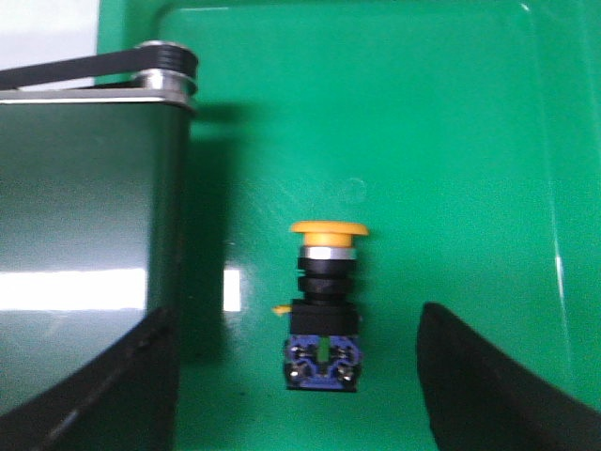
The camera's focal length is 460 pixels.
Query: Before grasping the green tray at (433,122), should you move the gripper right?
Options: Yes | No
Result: Yes
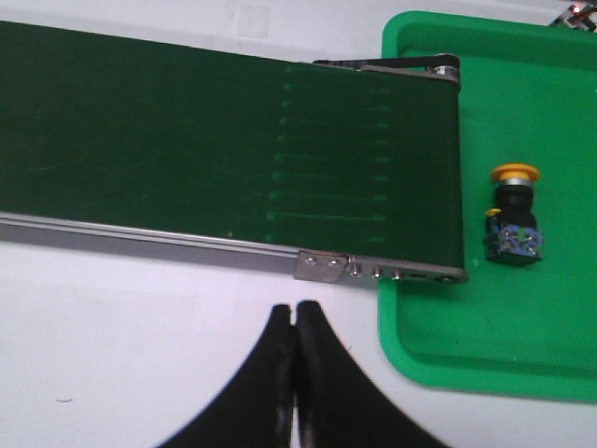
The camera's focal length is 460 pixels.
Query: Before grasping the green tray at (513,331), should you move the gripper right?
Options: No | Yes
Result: Yes
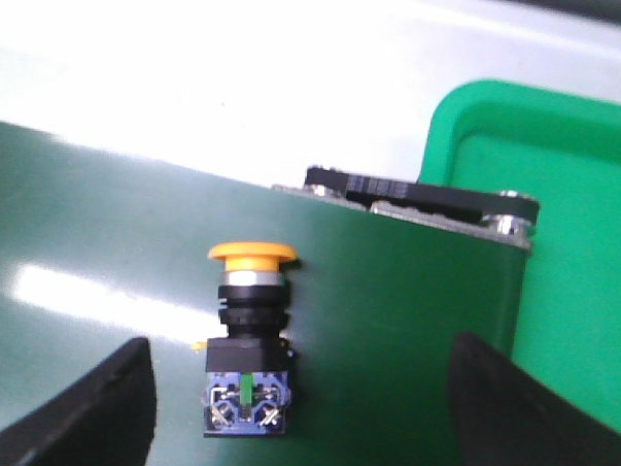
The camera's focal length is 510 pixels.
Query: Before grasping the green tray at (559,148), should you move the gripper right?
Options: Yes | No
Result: Yes
